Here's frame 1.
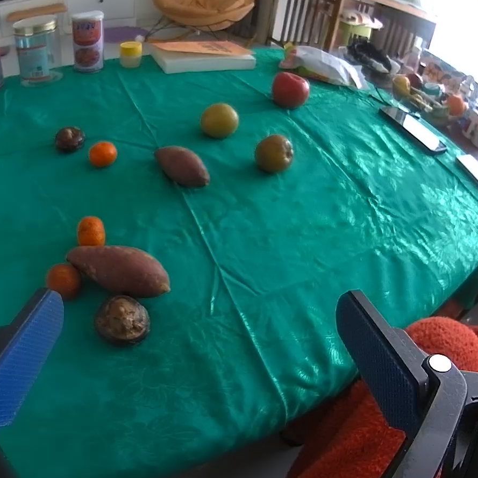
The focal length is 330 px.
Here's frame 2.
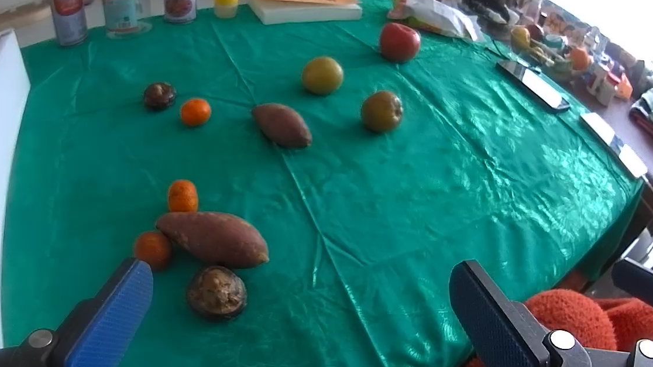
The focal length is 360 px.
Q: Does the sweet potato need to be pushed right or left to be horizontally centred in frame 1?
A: right
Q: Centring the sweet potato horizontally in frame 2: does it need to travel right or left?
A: right
